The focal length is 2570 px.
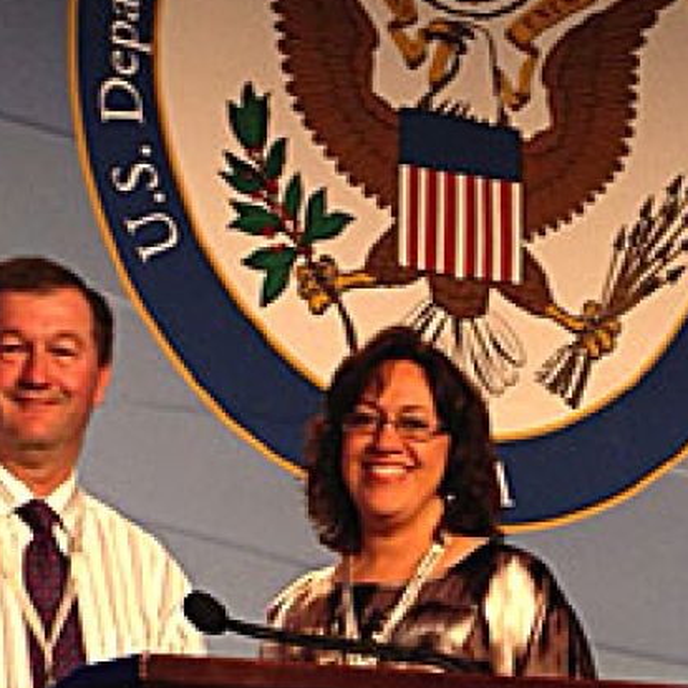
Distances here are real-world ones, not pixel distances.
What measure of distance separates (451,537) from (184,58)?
218cm

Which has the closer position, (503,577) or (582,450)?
(503,577)

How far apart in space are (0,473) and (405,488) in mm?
560

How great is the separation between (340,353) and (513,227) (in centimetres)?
56

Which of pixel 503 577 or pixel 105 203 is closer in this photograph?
pixel 503 577

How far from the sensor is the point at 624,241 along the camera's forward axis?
5866 mm

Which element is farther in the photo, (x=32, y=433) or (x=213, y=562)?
(x=213, y=562)

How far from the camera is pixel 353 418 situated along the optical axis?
351cm

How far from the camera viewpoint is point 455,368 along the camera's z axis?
349 cm

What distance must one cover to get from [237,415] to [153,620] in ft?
5.74

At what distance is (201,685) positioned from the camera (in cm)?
227

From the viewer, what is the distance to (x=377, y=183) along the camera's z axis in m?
5.61

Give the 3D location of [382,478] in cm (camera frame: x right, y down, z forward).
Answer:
(5, 18, 343)

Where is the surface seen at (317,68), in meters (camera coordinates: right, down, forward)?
(-0.06, -0.59, 5.58)

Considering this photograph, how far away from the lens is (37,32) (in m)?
5.16

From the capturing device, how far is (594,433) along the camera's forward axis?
18.8 feet

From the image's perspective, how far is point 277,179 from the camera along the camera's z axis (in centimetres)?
547

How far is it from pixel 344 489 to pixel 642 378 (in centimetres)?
236

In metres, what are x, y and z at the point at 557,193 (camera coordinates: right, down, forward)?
(0.48, -0.34, 5.82)

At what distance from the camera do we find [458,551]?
11.1 feet

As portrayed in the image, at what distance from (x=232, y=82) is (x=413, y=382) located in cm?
207
